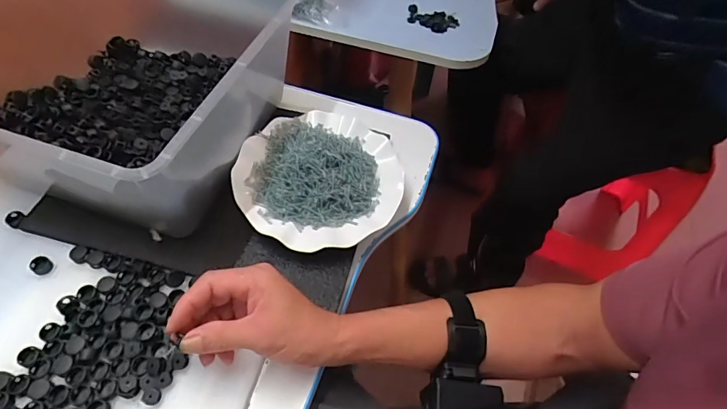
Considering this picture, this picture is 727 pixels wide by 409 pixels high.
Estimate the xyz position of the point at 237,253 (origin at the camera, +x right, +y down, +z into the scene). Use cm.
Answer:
(-13.1, 5.0, 44.5)

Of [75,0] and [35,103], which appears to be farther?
[75,0]

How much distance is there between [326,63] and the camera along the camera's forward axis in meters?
1.46

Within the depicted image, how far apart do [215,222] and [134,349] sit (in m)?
0.14

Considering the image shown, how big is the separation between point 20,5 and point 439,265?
0.95 meters

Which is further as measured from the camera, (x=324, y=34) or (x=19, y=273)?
(x=324, y=34)

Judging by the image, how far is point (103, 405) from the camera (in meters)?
0.35

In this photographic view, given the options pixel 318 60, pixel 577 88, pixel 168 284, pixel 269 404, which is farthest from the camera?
pixel 318 60

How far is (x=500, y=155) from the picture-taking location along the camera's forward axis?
4.247ft

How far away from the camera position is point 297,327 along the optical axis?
34.9 cm

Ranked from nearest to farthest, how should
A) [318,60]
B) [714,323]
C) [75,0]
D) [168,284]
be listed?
1. [714,323]
2. [168,284]
3. [75,0]
4. [318,60]

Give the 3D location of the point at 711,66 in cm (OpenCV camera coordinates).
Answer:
(55.2, -22.0, 68.5)

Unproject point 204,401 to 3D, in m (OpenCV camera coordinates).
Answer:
(-0.136, 0.168, 0.368)

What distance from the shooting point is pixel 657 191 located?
2.843ft

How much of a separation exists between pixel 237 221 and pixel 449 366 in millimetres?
253

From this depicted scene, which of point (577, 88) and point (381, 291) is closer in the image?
point (577, 88)

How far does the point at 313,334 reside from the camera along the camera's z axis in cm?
35.3

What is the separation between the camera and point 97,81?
55.3 cm

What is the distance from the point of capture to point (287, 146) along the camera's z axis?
483 mm

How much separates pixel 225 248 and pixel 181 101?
0.22 meters

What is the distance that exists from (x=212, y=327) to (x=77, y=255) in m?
0.20

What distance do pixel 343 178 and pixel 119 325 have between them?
0.828 feet

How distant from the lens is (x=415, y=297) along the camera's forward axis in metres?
1.07
